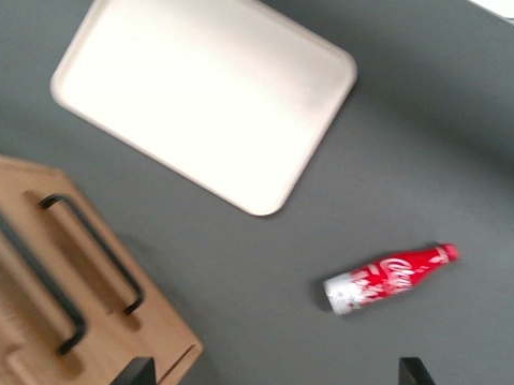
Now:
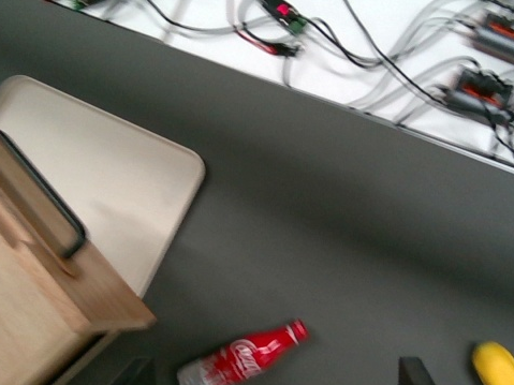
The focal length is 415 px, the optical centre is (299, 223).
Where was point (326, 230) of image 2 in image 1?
[478, 154]
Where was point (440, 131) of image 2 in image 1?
out of view
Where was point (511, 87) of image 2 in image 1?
out of view
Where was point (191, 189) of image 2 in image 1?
[340, 96]
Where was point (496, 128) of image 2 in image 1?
out of view
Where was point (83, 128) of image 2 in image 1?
[217, 12]
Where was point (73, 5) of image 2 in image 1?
out of view
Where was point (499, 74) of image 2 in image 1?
out of view
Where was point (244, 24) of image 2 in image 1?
out of view
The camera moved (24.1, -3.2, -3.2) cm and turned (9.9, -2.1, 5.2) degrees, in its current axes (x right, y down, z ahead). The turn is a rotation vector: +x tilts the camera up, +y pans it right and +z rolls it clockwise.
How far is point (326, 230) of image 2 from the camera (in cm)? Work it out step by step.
Match in image 1: (478, 154)
Lens distortion: small
Corrected for the turn = (478, 154) rotated by (-9.9, 2.1, -5.2) degrees = (489, 209)
Parallax in x = 489 - 326 = 163 px
Pixels from centre = 489 - 299 = 190 px
Depth = (focal length · move right - pixels from centre · move ahead) / parallax = (415 · 24.1 - 190 · (-3.2)) / 163 = (10001.5 - (-608)) / 163 = 10609.5 / 163 = 65.1 cm
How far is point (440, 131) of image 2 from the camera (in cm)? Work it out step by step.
Match in image 1: out of view, so can't triangulate
Estimated depth ≈ 66.9 cm
